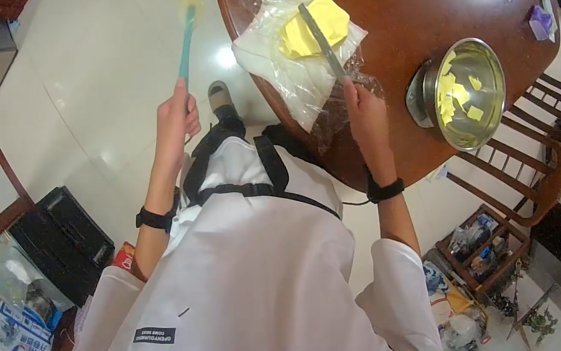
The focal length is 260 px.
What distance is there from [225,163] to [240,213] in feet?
0.49

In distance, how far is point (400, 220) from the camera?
1.341ft

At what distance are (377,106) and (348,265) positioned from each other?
268mm

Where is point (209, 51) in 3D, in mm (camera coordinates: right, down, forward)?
(-336, -577, 1108)

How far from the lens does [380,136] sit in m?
0.43

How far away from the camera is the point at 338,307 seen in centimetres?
22.3

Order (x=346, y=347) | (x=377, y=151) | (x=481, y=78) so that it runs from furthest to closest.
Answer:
(x=481, y=78) → (x=377, y=151) → (x=346, y=347)

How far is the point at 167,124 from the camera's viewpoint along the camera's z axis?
35.6 centimetres

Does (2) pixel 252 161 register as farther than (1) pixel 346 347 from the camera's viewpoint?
Yes

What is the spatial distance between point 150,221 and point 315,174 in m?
0.31

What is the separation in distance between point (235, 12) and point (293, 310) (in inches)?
20.74

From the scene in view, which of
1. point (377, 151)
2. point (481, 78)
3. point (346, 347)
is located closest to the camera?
point (346, 347)

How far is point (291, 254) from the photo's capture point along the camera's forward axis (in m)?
0.27

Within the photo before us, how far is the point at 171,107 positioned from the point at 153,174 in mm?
102

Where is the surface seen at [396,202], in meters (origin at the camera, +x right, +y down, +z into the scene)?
(0.196, 0.048, 0.413)

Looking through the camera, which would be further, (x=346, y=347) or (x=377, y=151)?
(x=377, y=151)

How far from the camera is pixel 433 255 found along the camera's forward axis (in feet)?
5.61

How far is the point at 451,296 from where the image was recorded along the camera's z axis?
4.620 feet

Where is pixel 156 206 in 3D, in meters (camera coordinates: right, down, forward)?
(-0.181, 0.047, 0.353)

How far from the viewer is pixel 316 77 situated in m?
0.53

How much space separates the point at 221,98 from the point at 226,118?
0.10 metres

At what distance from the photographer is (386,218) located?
0.43m
